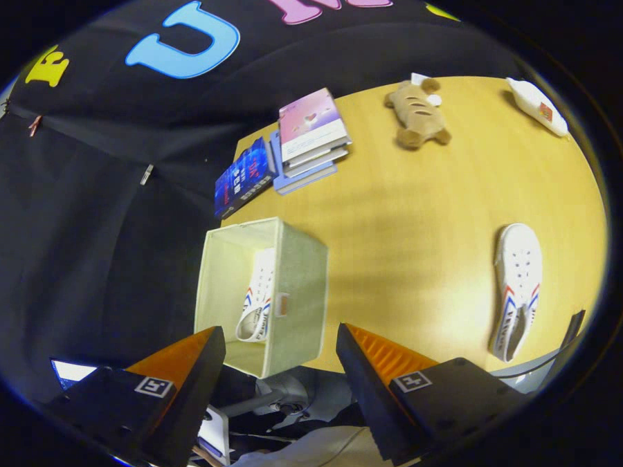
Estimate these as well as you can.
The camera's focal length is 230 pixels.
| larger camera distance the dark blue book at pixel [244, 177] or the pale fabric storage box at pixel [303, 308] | the dark blue book |
